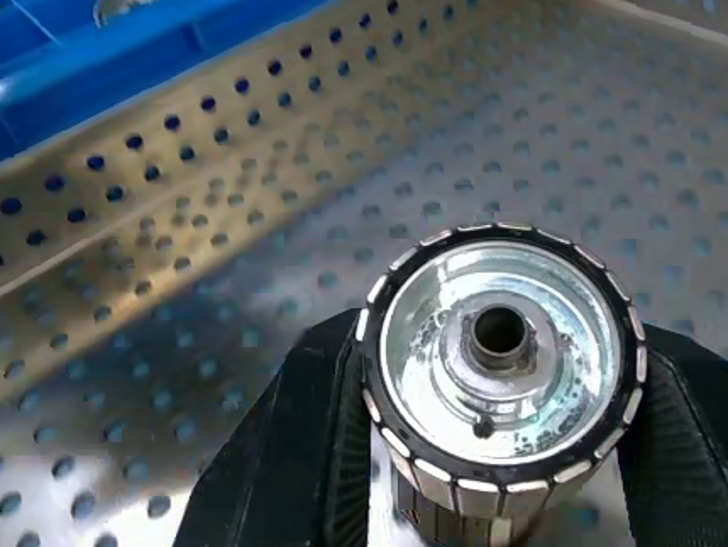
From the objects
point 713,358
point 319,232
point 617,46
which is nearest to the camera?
point 713,358

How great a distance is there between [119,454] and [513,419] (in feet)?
0.47

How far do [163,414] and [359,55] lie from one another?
0.570ft

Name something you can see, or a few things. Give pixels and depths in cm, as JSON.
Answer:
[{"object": "metal rollers", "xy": [503, 370], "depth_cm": 8.0}]

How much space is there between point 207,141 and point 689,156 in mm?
181

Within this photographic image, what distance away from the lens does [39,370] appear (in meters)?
0.21

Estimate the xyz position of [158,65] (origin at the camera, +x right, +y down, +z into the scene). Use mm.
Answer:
(-74, -75, 243)

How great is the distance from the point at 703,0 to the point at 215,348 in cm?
24.7

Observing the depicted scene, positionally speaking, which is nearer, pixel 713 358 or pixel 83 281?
pixel 713 358

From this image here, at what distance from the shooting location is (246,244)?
9.38 inches

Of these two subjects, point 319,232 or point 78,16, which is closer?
point 319,232

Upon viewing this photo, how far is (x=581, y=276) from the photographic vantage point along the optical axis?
0.09 m

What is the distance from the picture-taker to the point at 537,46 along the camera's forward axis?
291 millimetres

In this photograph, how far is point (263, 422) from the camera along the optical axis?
0.07 m

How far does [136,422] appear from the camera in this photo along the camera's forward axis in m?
0.20

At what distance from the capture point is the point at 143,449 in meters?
0.19

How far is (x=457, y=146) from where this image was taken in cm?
25.5

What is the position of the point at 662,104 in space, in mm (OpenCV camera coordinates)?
(117, -66, 251)
